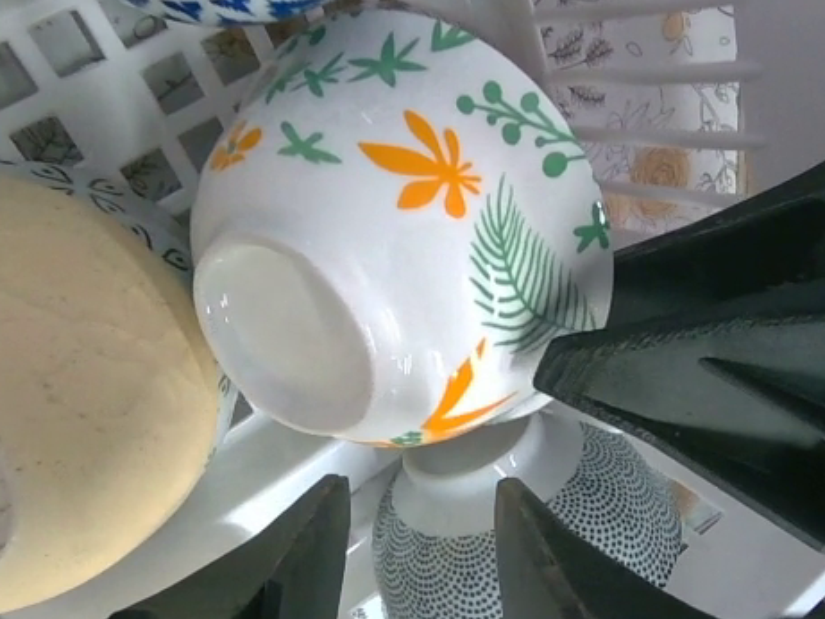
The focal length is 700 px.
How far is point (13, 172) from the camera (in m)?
0.179
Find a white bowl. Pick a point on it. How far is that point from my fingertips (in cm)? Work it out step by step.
Where the fingertips would meet: pixel (418, 483), depth: about 14.9 cm
White bowl: pixel (401, 235), depth: about 14.4 cm
Forward = object depth - fingertip depth = 14.4 - 14.9 = -0.5 cm
Right of the fingertips: about -0.3 cm
Down from the fingertips: about -5.2 cm
Straight-line distance = sqrt(forward^2 + right^2 + down^2) = sqrt((-0.5)^2 + (-0.3)^2 + (-5.2)^2) = 5.2 cm
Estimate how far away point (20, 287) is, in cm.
14.4
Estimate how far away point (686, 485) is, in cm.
24.5
